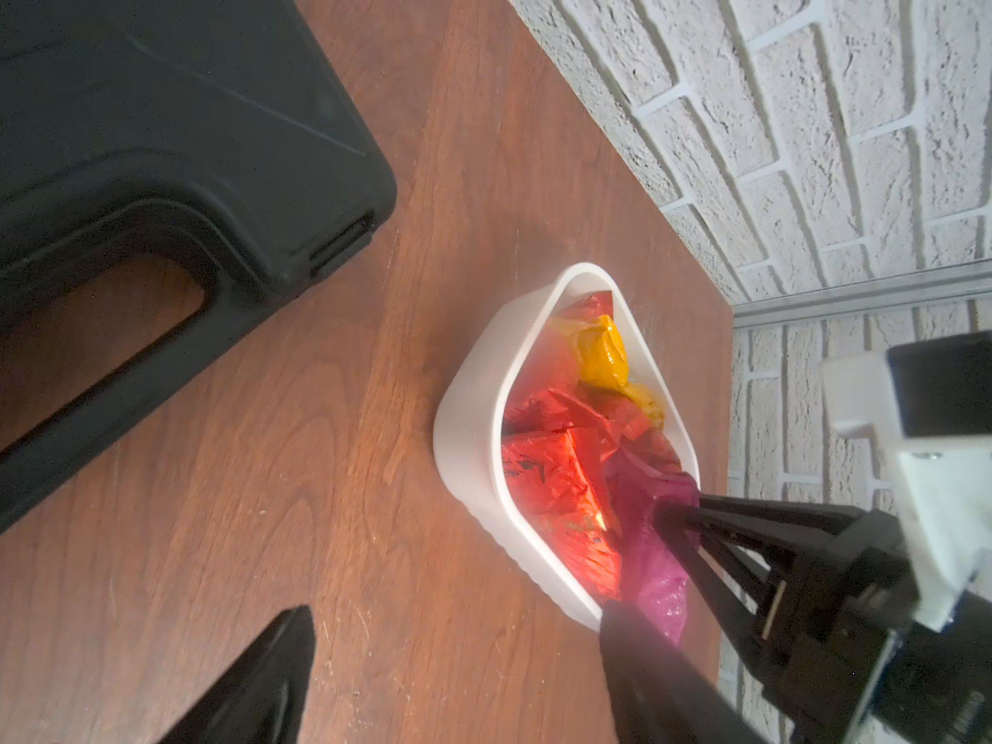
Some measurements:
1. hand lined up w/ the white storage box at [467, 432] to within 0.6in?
No
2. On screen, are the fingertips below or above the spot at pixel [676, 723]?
The fingertips appear above the spot at pixel [676, 723] in the picture.
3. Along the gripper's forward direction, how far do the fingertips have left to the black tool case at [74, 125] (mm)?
Roughly 56mm ahead of the tips.
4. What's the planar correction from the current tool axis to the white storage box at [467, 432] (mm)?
Shift 4mm right and 28mm down.
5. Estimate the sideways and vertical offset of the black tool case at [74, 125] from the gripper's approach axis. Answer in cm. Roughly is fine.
It's 10cm left and 10cm up.
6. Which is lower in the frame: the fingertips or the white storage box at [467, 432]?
In the frame, the fingertips appear lower than the white storage box at [467, 432].
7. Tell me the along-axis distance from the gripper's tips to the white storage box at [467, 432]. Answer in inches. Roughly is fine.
5in along the approach axis.
